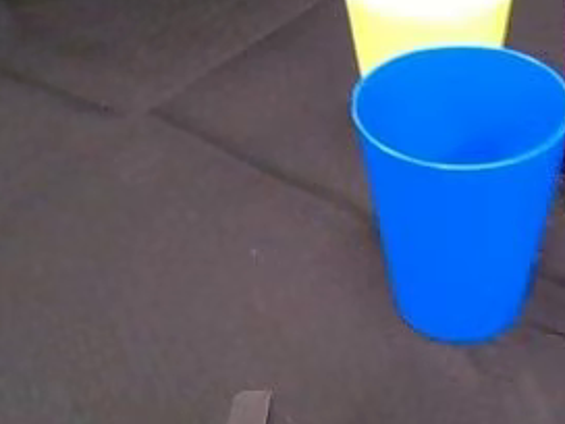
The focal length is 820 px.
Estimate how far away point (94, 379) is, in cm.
26.1
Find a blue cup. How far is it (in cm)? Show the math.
Position in the image: (460, 123)
Opposite edges: (449, 49), (510, 323)
Size in the image = √((510 − 449)² + (323 − 49)²) = 281 px
Physical size ≈ 9.1 cm
Distance from the camera = focal length × physical size ÷ size in the image = 820 × 9.1 ÷ 281 = 26.6 cm
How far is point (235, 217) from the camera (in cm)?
32.1
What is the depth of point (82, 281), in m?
0.30
